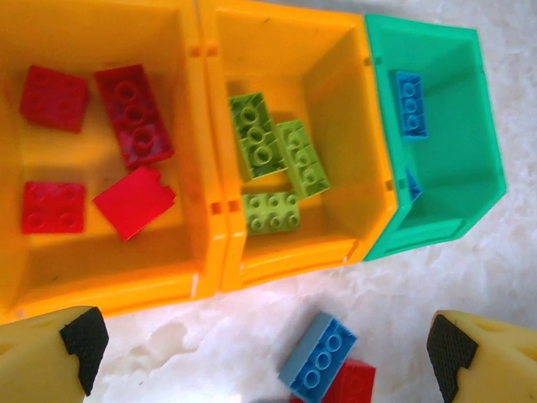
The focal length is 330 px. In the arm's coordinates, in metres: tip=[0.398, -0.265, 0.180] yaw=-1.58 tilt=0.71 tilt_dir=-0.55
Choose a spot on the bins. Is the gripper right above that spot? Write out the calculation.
Bins: at (210, 243)
Spot straight below the gripper: (185, 284)
Error right in the image: about 0.006 m
Error up in the image: about 0.024 m
Image right, in the arm's axes = (cos(yaw), sin(yaw)) = (cos(-1.58), sin(-1.58)) = (-0.009, -1.000)
Image up, in the arm's axes = (-sin(yaw), cos(yaw)) = (1.000, -0.009)
Move = error right * image right + error up * image up = 0.006 * (-0.009, -1.000) + 0.024 * (1.000, -0.009) = (0.024, -0.006) m
Target = tip + move = (0.398, -0.265) + (0.024, -0.006) = (0.422, -0.271) m
Distance to move = sqrt(0.024^2 + (-0.006)^2) = 0.025 m
Lined up (within 0.02 m)? 0.025 >= 0.02, so no
